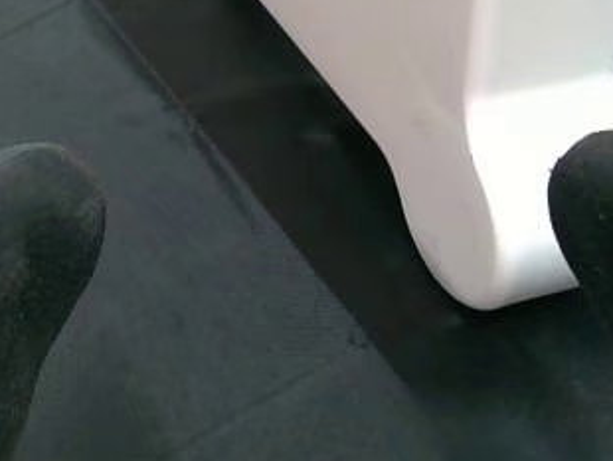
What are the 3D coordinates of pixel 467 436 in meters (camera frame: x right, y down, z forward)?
(0.031, 0.040, 0.165)

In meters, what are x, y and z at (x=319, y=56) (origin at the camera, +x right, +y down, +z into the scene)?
(0.004, -0.056, 0.253)

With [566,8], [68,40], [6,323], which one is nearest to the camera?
[6,323]

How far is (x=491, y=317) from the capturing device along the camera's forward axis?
18.7 cm

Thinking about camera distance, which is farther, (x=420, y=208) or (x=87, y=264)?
(x=420, y=208)

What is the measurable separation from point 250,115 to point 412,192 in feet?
0.226

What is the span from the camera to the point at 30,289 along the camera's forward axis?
79 mm

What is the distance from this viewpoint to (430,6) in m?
0.171

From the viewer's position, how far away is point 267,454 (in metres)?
0.164

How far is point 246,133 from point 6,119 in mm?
84

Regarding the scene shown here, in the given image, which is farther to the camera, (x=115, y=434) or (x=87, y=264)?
(x=115, y=434)

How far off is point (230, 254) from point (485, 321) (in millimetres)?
64

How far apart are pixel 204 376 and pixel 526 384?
0.068 meters

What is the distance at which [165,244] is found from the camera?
0.687 feet

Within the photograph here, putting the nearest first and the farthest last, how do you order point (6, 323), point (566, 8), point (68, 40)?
1. point (6, 323)
2. point (566, 8)
3. point (68, 40)

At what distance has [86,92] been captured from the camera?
27.2cm

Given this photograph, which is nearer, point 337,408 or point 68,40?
point 337,408

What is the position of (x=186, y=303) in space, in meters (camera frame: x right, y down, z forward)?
(-0.029, 0.017, 0.194)

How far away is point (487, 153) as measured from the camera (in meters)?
0.174

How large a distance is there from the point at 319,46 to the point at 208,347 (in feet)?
0.361

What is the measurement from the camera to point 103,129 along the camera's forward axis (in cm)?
25.2

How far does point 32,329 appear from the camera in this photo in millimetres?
81

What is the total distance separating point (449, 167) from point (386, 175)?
4.6 centimetres
